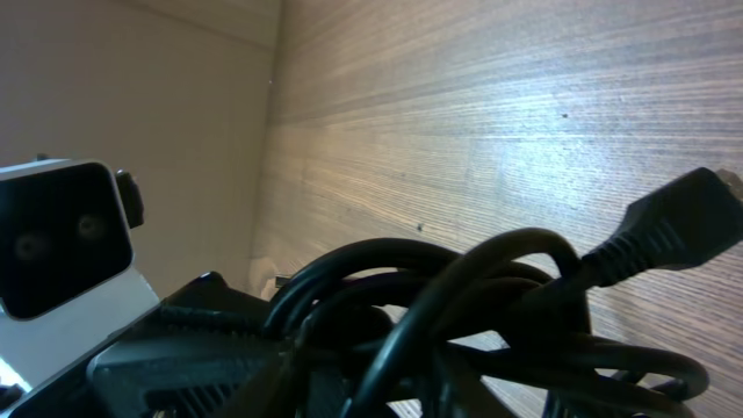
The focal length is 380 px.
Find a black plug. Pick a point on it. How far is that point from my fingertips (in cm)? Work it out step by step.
Where the fingertips would meet: at (367, 346), depth ≈ 9.5 cm
Black plug: at (682, 224), depth ≈ 9.7 cm
Ahead = object depth - fingertip depth = 9.7 - 9.5 = 0.2 cm
Right of the fingertips ≈ 8.2 cm
Down from the fingertips ≈ -3.1 cm
Distance = sqrt(ahead^2 + right^2 + down^2) = sqrt(0.2^2 + 8.2^2 + (-3.1)^2) = 8.8 cm
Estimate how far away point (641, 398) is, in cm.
9.9
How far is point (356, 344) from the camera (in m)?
0.107
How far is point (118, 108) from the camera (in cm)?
71.1
